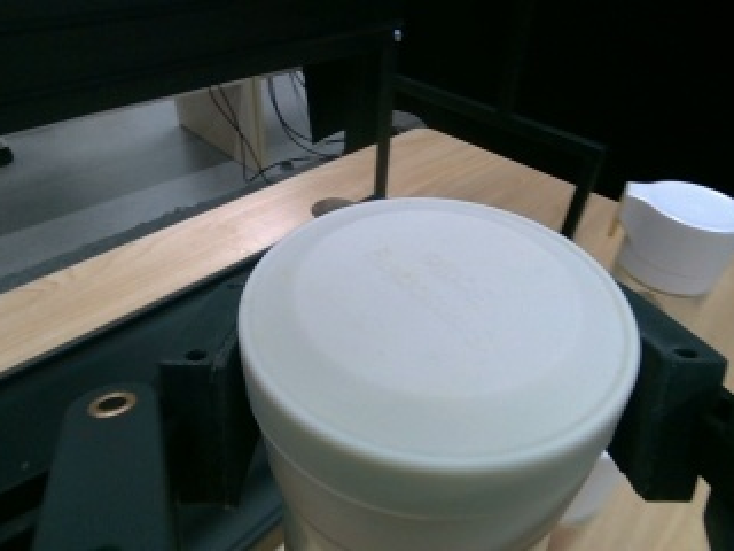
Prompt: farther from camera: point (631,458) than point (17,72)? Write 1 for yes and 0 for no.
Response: 0

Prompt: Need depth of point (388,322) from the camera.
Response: 7.0cm

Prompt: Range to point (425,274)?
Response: 7.8cm

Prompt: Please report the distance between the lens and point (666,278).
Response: 33.2cm

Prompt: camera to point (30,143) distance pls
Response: 216.6cm

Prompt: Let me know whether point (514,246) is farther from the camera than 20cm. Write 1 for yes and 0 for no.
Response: 0

